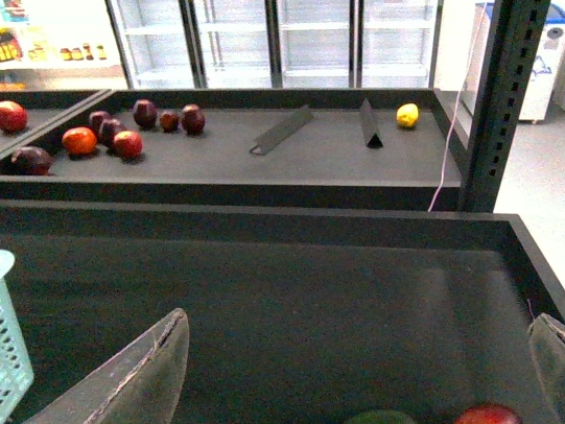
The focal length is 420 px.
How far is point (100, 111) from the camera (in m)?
1.478
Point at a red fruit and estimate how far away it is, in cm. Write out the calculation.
Position in the image: (7, 114)
Edges: (9, 101), (9, 132)
Size in the image = 132 − 101 = 31 px
Physical size ≈ 10.3 cm
Distance from the camera = focal length × physical size ÷ size in the image = 420 × 10.3 ÷ 31 = 139.5 cm
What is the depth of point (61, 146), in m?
1.275
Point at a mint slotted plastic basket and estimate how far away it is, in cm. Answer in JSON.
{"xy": [13, 375], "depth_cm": 51.7}
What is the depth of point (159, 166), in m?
1.154
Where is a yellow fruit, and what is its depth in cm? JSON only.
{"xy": [406, 114], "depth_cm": 135.3}
